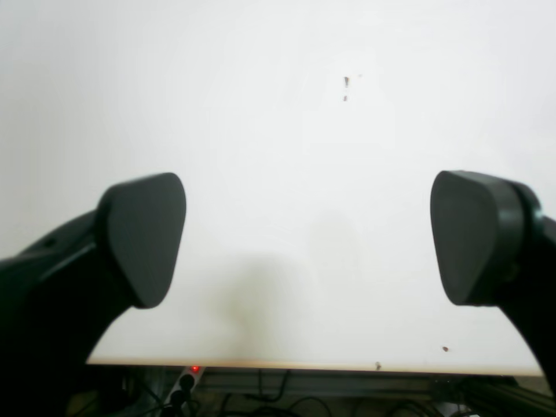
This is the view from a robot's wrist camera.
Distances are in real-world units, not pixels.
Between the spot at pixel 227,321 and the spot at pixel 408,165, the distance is 15 centimetres.
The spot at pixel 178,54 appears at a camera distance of 31 centimetres.
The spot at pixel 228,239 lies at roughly 22 centimetres from the camera.
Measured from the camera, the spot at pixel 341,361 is 17 centimetres away.
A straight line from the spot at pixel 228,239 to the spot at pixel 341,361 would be 11 centimetres long.
